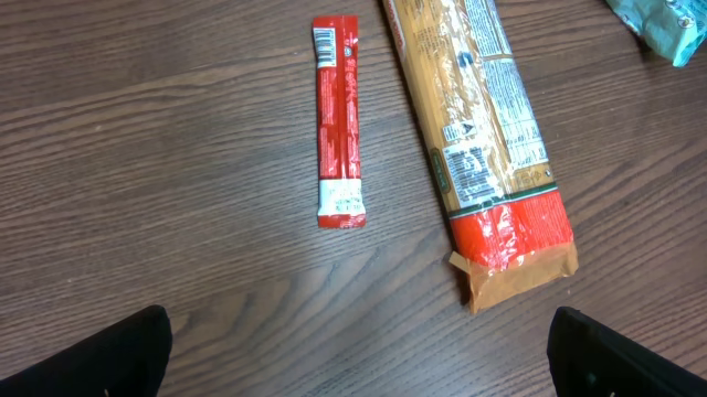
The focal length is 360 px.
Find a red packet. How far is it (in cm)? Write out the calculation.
Position in the image: (343, 211)
Edge pixels: (319, 122), (357, 121)
Size in pixels = √((357 - 319)² + (122 - 121)²) = 38 px
Actual size ≈ 2.8 cm
Depth = focal length × actual size / size in pixels = 360 × 2.8 / 38 = 26.5 cm
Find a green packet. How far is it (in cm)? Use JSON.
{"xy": [668, 21], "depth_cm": 28.6}
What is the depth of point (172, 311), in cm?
23.2
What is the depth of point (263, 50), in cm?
26.2
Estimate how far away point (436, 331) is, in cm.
25.8
